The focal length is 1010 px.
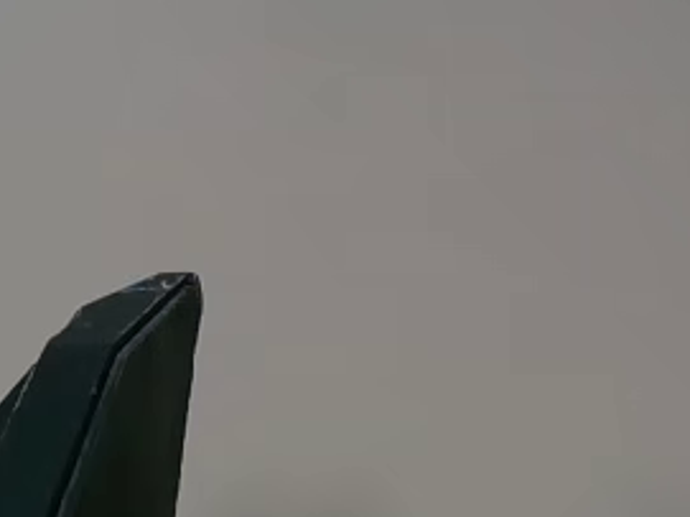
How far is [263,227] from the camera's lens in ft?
0.809

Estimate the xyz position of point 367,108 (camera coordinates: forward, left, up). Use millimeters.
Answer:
(301, -7, 45)

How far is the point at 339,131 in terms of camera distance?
288 mm

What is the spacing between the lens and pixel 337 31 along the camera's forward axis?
340mm

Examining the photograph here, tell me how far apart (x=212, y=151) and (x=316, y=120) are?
0.034m

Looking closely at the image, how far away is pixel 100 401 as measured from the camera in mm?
92

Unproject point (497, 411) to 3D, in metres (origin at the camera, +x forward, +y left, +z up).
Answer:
(0.202, -0.031, -0.031)

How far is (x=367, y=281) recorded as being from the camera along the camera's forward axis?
0.234 metres

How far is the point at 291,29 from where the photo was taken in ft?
1.111

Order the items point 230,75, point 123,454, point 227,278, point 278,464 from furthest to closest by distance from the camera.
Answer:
point 230,75 > point 227,278 > point 278,464 > point 123,454

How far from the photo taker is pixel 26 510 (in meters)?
0.080

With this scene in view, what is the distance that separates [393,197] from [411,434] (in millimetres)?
84

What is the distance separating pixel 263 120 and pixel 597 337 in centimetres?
11.8

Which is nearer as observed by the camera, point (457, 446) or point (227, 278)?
point (457, 446)

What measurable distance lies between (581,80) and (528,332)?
13.5cm

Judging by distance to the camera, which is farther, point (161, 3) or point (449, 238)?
point (161, 3)

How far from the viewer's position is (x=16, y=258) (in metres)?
0.230

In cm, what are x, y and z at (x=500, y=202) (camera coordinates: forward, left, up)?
(26.4, -4.1, 1.5)

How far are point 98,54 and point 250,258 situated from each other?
0.114 metres

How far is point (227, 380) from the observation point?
0.204 meters

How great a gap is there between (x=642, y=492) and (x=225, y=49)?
0.654 feet

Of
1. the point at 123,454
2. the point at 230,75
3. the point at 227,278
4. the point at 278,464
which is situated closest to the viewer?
the point at 123,454

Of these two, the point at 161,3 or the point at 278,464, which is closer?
the point at 278,464
